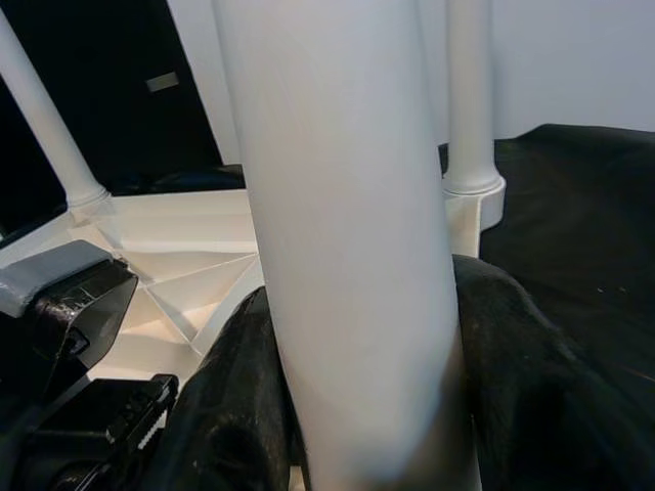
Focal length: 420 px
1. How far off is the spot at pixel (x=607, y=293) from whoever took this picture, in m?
0.300 m.
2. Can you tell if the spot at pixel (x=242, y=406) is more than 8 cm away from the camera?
No.
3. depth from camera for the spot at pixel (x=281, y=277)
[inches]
2.5 in.
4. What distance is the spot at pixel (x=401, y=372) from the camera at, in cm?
6.2 cm.
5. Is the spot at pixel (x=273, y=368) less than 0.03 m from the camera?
No.
